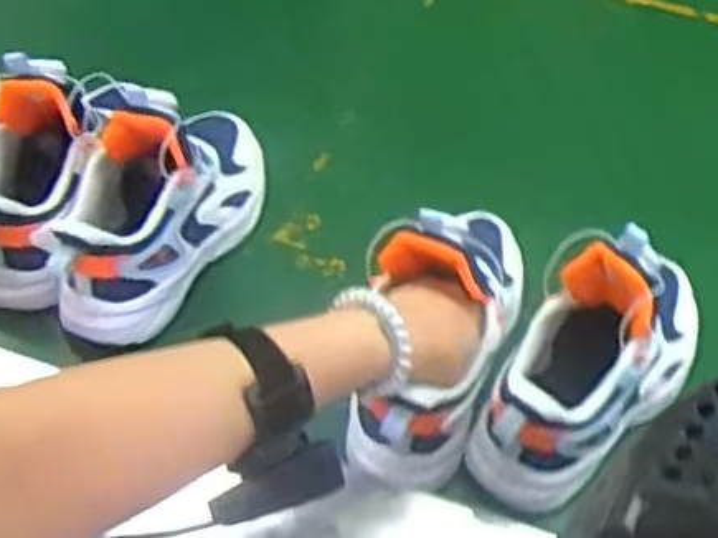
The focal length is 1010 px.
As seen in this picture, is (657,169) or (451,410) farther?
(657,169)

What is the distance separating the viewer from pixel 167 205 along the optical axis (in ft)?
2.219

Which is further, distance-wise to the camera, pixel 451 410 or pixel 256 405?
pixel 451 410

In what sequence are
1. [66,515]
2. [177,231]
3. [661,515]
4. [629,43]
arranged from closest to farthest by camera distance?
[661,515]
[66,515]
[177,231]
[629,43]

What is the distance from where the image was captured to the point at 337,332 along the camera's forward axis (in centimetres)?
53.2

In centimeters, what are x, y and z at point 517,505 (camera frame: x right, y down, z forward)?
(9.6, 14.4, 60.9)

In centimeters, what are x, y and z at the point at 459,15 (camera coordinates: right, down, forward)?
(10.3, -25.8, 102.4)

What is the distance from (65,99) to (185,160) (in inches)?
3.63

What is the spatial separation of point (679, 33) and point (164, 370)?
2.373ft

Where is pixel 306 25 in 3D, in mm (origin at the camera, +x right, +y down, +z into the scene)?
(-53, -245, 1017)

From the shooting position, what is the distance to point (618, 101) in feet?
3.381

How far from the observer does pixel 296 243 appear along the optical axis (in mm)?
778

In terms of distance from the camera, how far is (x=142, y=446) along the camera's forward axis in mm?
470

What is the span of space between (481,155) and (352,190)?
140 mm

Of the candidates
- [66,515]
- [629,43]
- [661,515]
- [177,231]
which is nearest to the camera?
[661,515]

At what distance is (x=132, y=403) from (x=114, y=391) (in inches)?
0.40

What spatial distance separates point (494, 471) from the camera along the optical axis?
1.977 ft

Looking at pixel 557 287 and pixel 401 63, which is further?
pixel 401 63

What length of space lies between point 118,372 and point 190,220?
0.819 feet

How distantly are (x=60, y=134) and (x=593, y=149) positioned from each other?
565 mm

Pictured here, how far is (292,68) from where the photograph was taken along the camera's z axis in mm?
1025

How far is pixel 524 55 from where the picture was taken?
3.376 feet

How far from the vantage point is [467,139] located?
1051 millimetres
